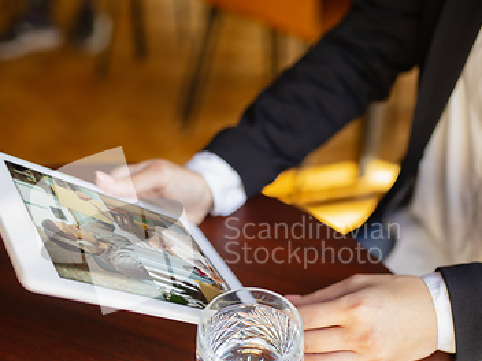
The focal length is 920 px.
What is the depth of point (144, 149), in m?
1.89
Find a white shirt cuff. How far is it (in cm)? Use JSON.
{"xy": [441, 311], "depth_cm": 68.5}
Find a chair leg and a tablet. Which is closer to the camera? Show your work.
Chair leg: at (200, 69), depth ≈ 196.2 cm
Tablet: at (99, 241), depth ≈ 67.3 cm
Compare the depths: 67.3 < 196.2
Closer: tablet
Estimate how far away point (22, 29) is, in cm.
243.1
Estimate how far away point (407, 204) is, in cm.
98.8
